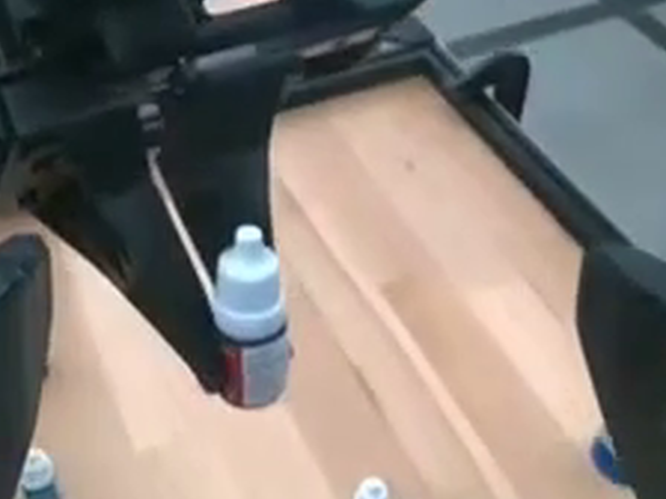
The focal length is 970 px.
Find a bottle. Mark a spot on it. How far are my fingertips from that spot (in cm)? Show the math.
Where the fingertips would meet: pixel (324, 303), depth ≈ 10.9 cm
Bottle: pixel (248, 289), depth ≈ 22.5 cm
Forward = object depth - fingertip depth = 22.5 - 10.9 = 11.6 cm
Right of the fingertips ≈ -0.6 cm
Down from the fingertips ≈ 1.7 cm
Total distance = sqrt(forward^2 + right^2 + down^2) = sqrt(11.6^2 + (-0.6)^2 + 1.7^2) = 11.7 cm
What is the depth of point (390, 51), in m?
0.822
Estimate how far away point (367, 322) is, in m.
0.627
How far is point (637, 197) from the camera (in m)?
1.917
